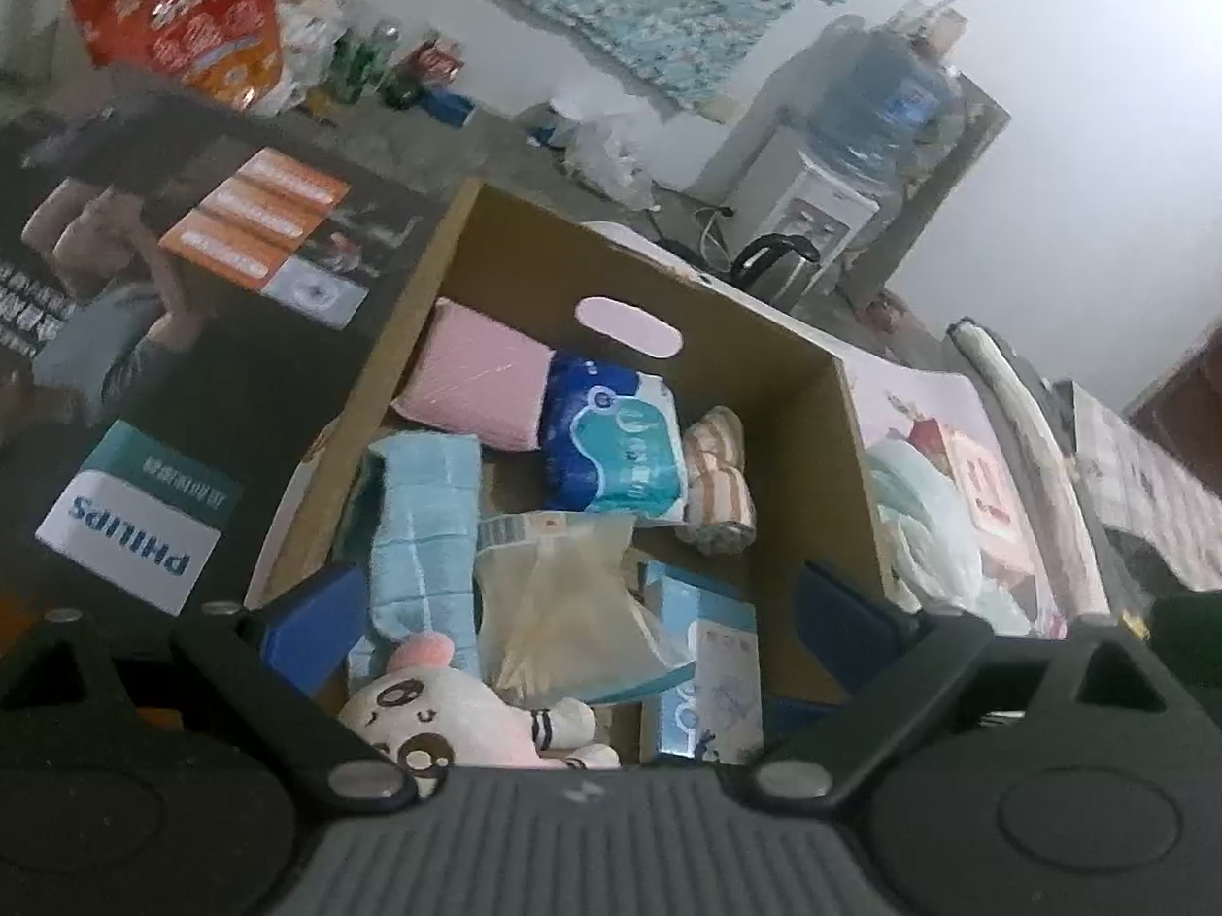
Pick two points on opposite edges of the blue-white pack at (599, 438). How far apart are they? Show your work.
Actual size ≈ 8.9 cm
Edge pixels: (541, 429), (682, 451)
Size in pixels = √((682 − 541)² + (451 − 429)²) = 143 px
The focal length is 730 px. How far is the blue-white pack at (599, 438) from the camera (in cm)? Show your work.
Distance from the camera = focal length × actual size ÷ size in pixels = 730 × 8.9 ÷ 143 = 45.4 cm
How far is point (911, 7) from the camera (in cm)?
158.2
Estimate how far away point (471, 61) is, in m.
1.805
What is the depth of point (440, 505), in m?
0.355
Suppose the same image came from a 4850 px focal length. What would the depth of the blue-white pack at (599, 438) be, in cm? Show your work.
Distance from the camera = focal length × actual size ÷ size in pixels = 4850 × 8.9 ÷ 143 = 301.9 cm
